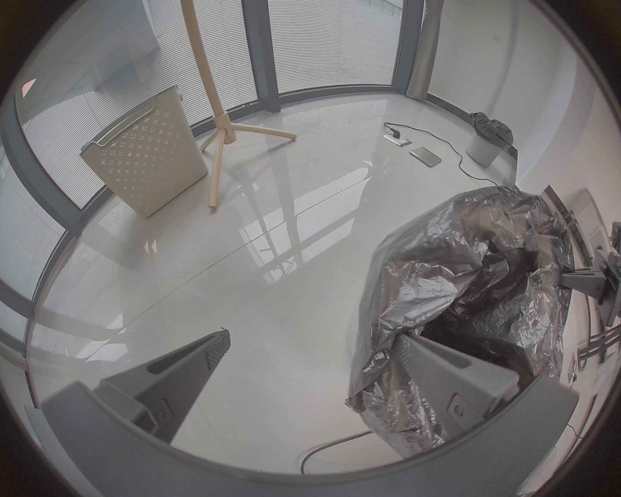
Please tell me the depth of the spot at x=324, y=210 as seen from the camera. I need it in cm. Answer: 46 centimetres
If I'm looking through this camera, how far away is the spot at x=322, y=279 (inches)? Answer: 15 inches
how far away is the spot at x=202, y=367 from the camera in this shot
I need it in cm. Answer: 6 centimetres
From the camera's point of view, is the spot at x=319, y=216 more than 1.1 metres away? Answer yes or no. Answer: no
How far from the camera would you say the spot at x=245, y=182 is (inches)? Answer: 21 inches
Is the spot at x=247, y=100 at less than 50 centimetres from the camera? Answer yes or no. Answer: no
